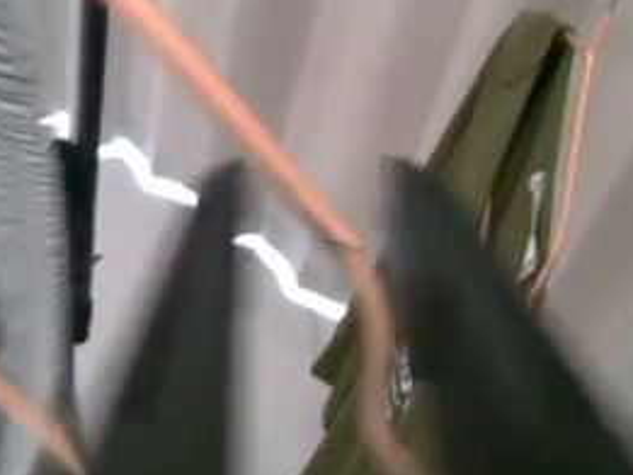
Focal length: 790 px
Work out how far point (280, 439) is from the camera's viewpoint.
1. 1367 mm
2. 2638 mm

1

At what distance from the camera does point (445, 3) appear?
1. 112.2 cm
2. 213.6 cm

1

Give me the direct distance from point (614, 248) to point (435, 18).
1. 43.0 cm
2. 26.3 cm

1

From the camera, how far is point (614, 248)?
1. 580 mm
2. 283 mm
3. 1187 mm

3

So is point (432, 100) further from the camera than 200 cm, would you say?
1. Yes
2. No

2

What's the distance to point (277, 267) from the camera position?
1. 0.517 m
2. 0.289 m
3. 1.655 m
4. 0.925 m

3

